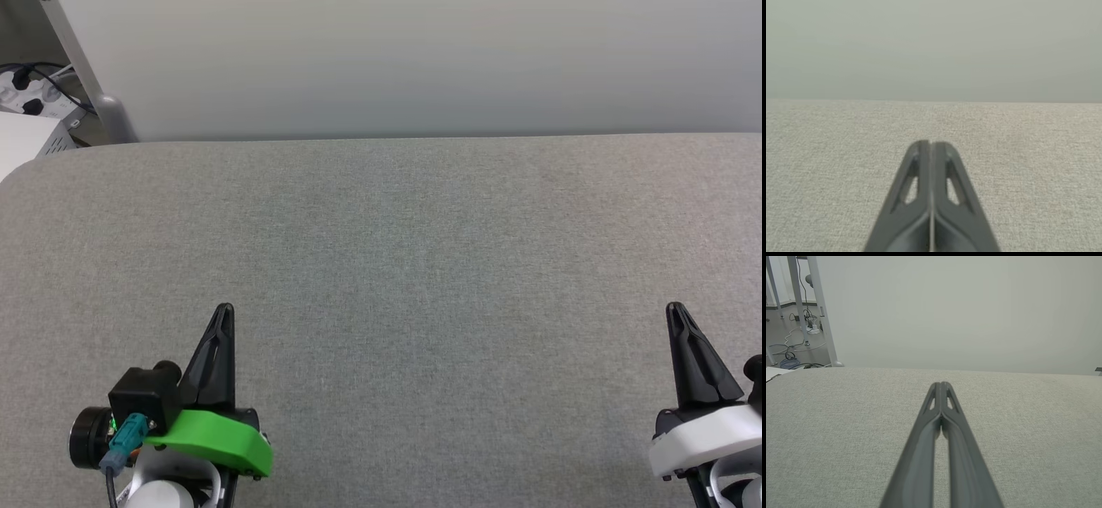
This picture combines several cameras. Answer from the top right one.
[request] please estimate depth for the spot at (1080, 242)
a: 27 cm
b: 58 cm
[reply] a
[request] What's the distance to the spot at (855, 10) from the camera position?
a: 106 cm
b: 176 cm
c: 64 cm
d: 39 cm
[reply] c
[request] I want to know how far the spot at (1017, 11) is from the camera.
a: 104 cm
b: 61 cm
c: 36 cm
d: 176 cm
[reply] b
[request] Which has the larger distance to the camera, the spot at (903, 80) or the spot at (835, 172)?
a: the spot at (835, 172)
b: the spot at (903, 80)
[reply] b
[request] If you stretched a string from the spot at (1080, 242) straight to the spot at (853, 124), how long would it be?
a: 24 cm
b: 12 cm
[reply] a
[request] The spot at (835, 172) and the spot at (785, 209): distance?
a: 5 cm
b: 10 cm
[reply] a
